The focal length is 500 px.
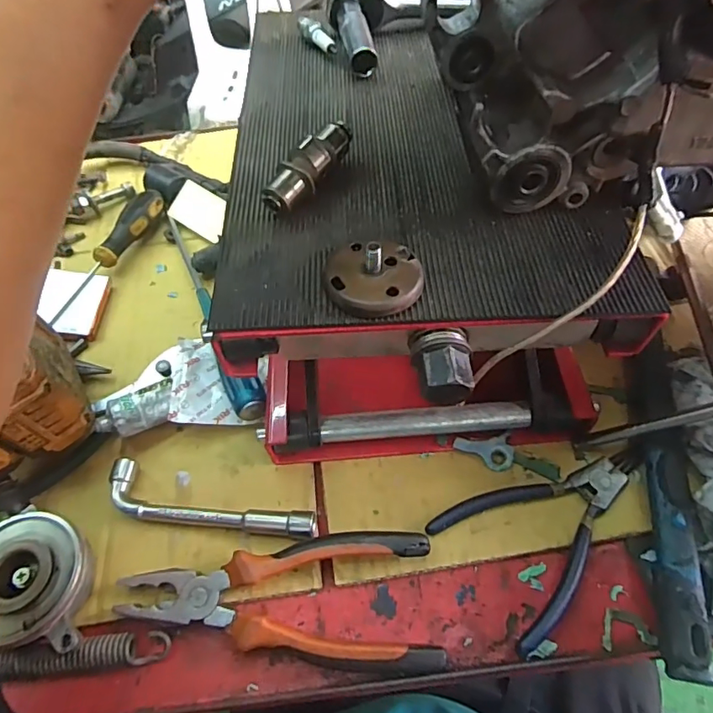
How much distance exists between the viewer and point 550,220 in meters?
0.282

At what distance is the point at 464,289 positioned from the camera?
0.255 meters

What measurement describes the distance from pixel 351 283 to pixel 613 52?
0.164 metres

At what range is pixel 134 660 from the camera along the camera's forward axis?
30.4 cm

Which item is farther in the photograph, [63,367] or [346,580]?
[63,367]

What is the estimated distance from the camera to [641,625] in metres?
0.305

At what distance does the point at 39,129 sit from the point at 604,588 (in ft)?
1.242

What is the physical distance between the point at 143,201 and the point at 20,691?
0.413 m

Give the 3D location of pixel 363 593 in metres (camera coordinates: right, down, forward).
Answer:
(0.005, 0.154, 0.327)

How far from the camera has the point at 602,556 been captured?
12.98 inches

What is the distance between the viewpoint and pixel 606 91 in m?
0.236

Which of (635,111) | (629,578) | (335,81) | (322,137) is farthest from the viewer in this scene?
(335,81)

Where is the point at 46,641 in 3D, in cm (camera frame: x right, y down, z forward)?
(-18.4, 16.9, 29.8)

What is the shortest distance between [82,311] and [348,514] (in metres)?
0.305

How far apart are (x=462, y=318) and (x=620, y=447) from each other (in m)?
0.191

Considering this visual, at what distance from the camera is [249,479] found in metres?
0.369

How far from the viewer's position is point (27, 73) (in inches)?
6.33

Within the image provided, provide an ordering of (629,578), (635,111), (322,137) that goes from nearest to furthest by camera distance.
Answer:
(635,111)
(322,137)
(629,578)

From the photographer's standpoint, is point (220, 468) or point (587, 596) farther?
point (220, 468)

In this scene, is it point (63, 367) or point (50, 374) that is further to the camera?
point (63, 367)

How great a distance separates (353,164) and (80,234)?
35.6 cm

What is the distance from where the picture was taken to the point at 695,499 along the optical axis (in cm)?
31.5

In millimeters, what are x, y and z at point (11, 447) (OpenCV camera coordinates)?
(-232, 61, 337)
